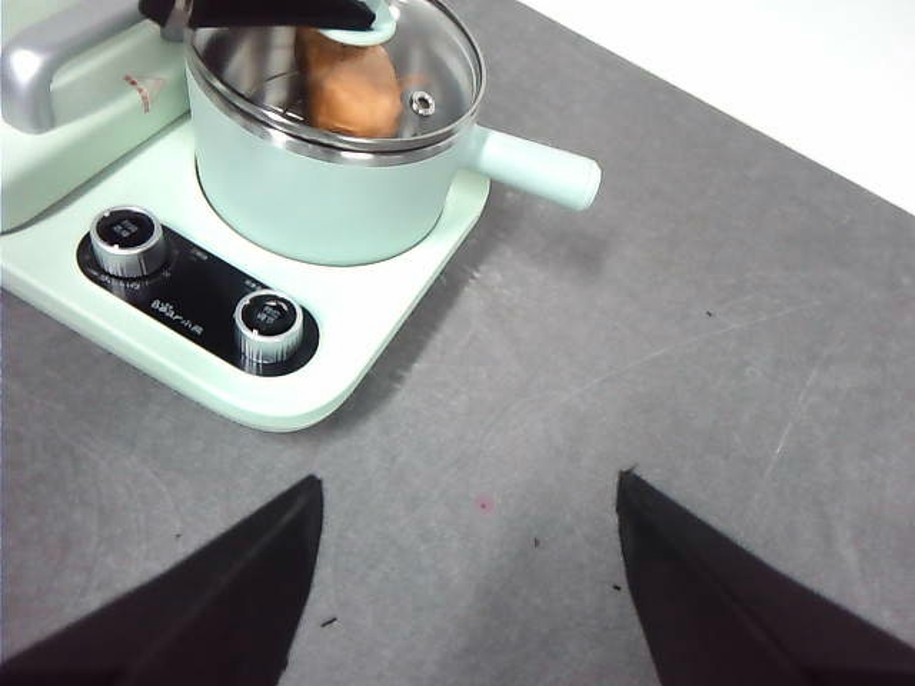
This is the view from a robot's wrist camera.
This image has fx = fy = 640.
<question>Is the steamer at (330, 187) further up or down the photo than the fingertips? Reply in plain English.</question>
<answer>The steamer at (330, 187) is further up in the photo.</answer>
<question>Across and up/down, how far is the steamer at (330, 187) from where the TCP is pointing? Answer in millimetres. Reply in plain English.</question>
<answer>Aligning the claw with the steamer at (330, 187) in the gripper's frame takes 70 millimetres left and 27 millimetres up.</answer>
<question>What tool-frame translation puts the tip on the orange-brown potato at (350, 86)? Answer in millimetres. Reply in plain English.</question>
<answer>Relative to the jaws and in their own frame, the orange-brown potato at (350, 86) is 63 millimetres left, 74 millimetres up and 266 millimetres forward.</answer>
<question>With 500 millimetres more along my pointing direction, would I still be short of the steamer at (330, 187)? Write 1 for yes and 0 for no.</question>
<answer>0</answer>
